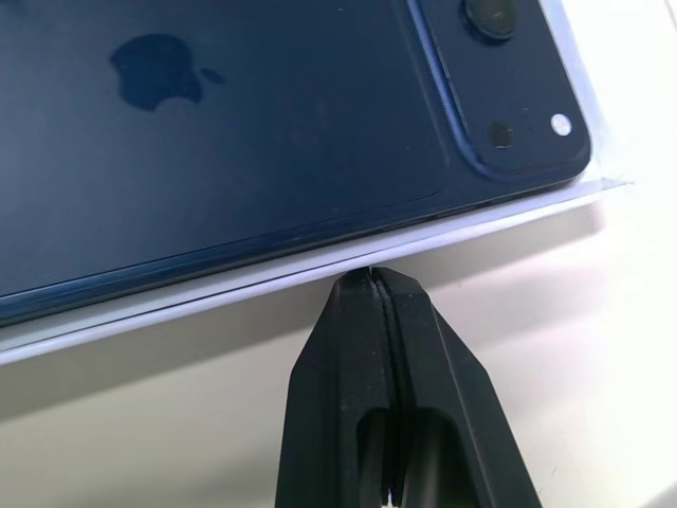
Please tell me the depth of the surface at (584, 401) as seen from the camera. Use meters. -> ~0.123 m
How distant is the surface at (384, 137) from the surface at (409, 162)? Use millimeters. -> ~8 mm
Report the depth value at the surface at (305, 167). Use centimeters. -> ~8.7 cm
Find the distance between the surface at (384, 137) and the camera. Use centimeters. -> ~9.5 cm
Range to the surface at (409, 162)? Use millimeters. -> ~95 mm
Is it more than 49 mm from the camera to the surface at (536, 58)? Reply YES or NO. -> YES
